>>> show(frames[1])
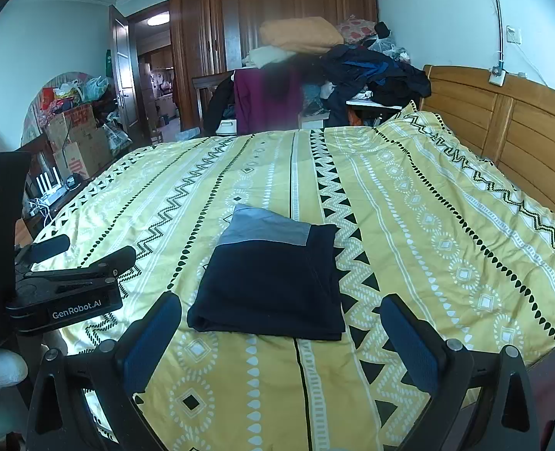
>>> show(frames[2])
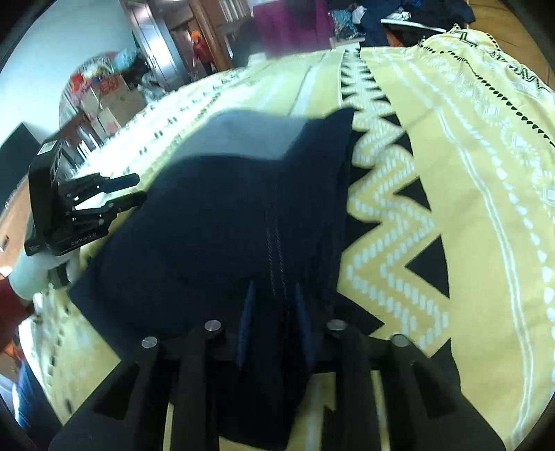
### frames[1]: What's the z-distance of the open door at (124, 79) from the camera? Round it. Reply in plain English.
Roughly 167 cm from the viewpoint.

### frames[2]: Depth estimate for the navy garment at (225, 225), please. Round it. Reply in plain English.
The depth is 15 cm.

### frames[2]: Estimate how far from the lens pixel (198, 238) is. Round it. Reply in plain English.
Close to 15 cm.

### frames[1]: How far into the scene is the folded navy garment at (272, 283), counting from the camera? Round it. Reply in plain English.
Estimated at 41 cm.

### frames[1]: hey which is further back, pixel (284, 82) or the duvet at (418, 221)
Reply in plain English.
Pixel (284, 82).

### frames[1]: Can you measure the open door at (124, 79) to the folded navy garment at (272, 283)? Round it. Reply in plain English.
I'd say 255 cm.

